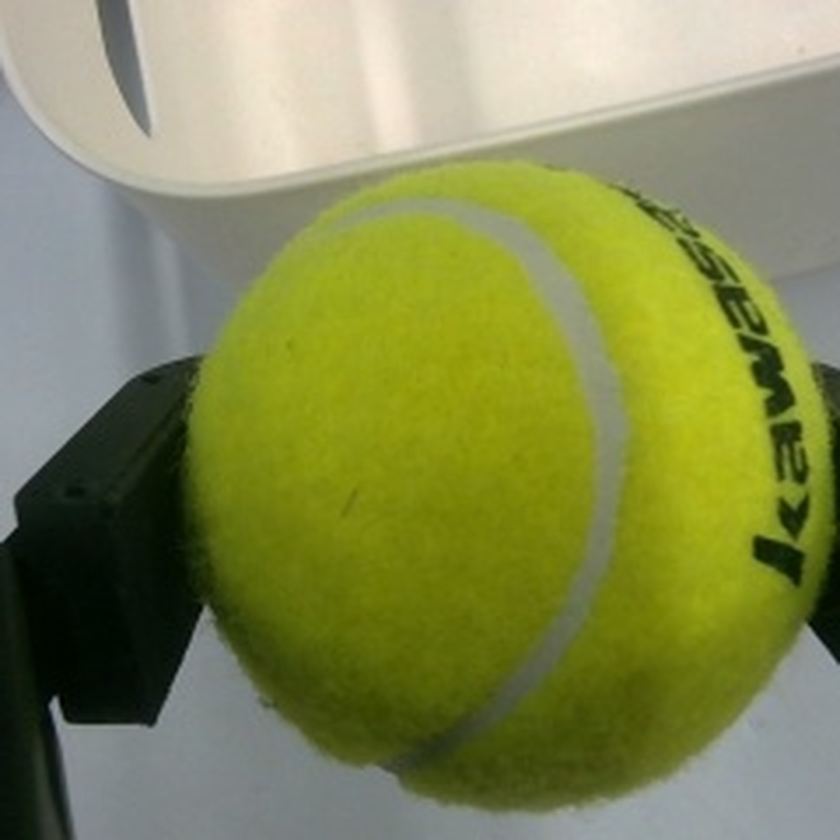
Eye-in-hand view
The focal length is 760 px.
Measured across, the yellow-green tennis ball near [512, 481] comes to 0.068 m.
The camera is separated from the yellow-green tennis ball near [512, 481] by 0.066 m.
